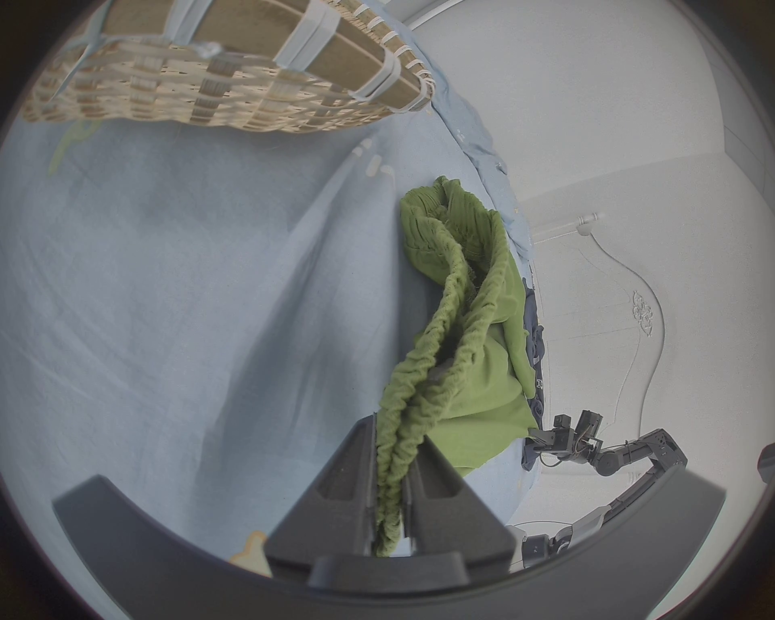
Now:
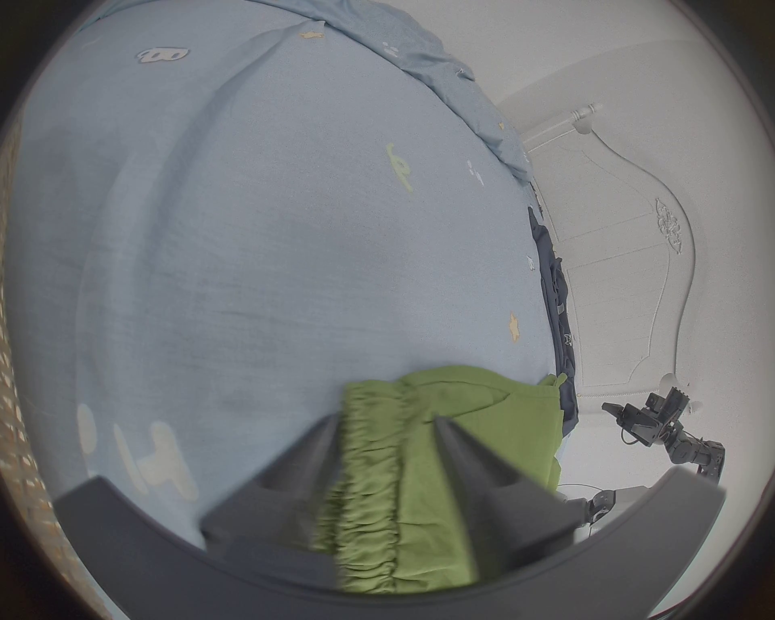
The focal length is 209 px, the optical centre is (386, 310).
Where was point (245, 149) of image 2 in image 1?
[413, 147]
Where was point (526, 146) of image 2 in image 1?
[534, 239]
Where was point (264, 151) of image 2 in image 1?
[418, 153]
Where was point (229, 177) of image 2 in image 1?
[410, 151]
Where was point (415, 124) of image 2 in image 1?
[464, 182]
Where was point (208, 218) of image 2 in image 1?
[405, 156]
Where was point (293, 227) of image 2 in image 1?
[425, 180]
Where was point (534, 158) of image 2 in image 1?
[538, 249]
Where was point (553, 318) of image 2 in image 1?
[529, 356]
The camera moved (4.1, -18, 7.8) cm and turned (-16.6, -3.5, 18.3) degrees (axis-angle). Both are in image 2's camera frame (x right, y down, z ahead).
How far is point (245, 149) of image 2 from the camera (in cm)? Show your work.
Match in image 1: (413, 147)
Lens distortion: too large to triangulate
Estimated depth ≈ 7.6 cm
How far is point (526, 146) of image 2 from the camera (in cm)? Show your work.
Match in image 1: (534, 239)
Lens distortion: too large to triangulate
Estimated depth ≈ 82.1 cm
